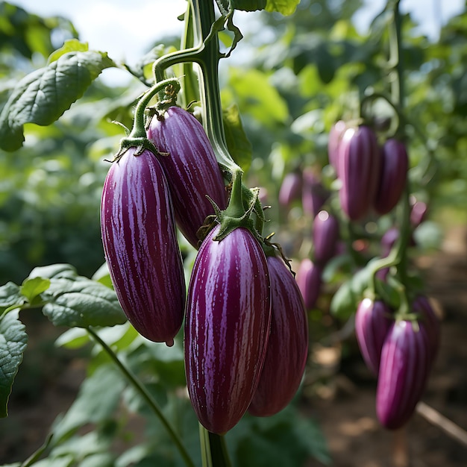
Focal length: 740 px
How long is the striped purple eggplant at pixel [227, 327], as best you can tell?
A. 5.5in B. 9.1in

A

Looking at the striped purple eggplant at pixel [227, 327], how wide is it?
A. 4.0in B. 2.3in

B

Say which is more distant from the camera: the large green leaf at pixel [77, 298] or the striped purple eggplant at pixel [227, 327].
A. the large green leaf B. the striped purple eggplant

A

